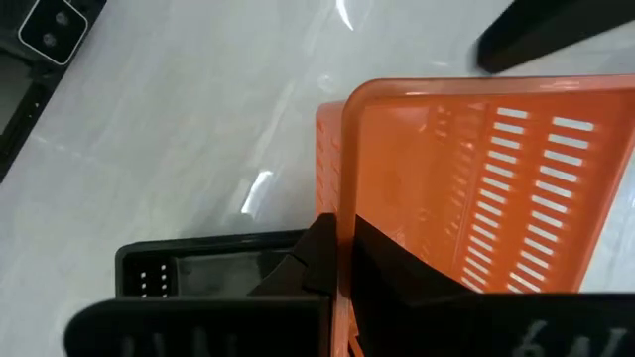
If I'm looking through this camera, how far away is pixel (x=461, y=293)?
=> 2 in
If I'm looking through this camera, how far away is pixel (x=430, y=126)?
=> 7 in
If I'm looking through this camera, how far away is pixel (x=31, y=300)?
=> 9 in
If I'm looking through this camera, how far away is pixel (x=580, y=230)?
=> 5 in
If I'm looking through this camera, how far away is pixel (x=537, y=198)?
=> 6 in
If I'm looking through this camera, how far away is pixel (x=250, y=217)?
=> 10 in
